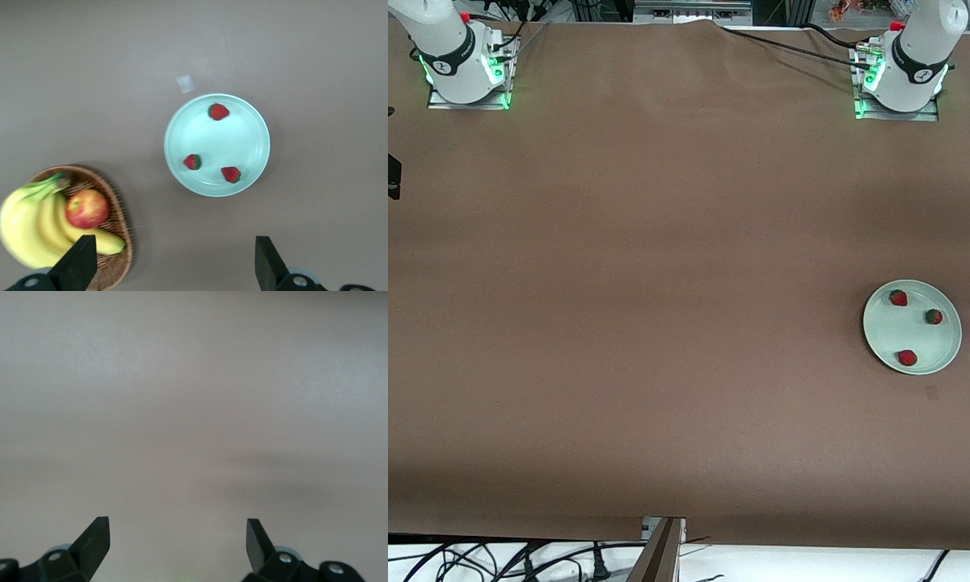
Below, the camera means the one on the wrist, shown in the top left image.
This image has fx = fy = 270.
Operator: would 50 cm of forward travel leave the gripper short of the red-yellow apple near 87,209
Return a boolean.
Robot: False
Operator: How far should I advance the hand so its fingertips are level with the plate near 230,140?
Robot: 36.3 cm
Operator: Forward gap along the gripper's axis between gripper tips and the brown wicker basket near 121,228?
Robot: 36.8 cm
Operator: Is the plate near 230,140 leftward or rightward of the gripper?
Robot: Right
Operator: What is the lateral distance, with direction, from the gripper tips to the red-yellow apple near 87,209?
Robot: Left 18.4 cm
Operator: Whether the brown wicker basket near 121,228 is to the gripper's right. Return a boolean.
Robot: False
